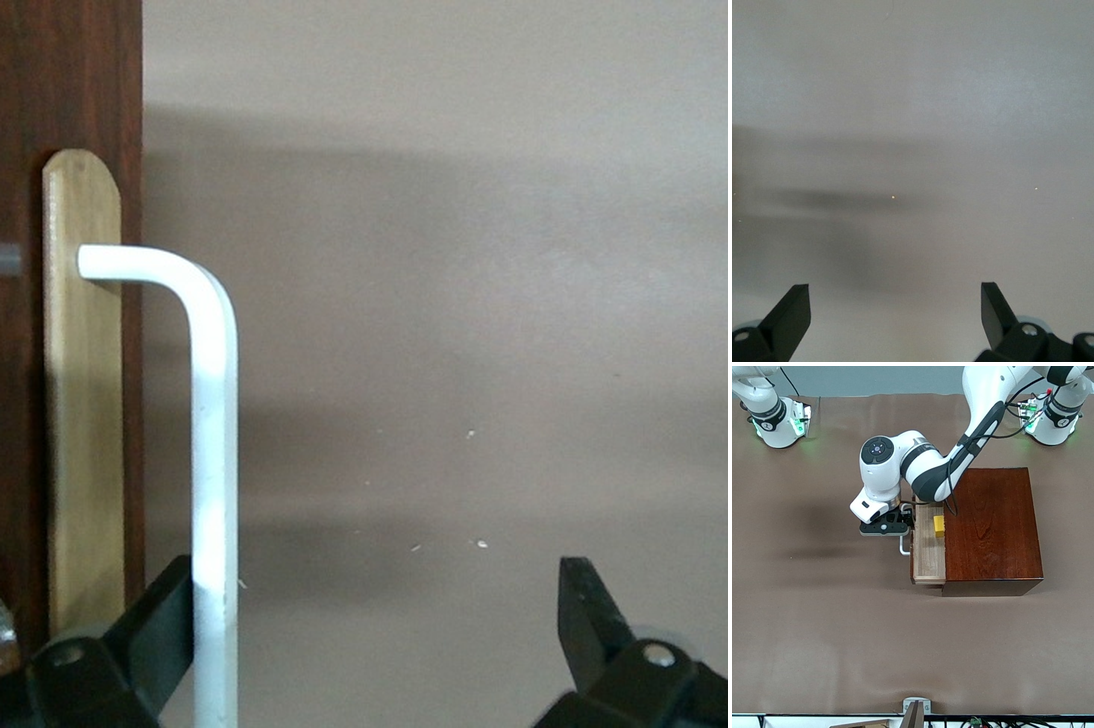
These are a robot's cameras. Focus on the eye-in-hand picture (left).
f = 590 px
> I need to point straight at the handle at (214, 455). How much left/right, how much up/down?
35 mm left, then 47 mm up
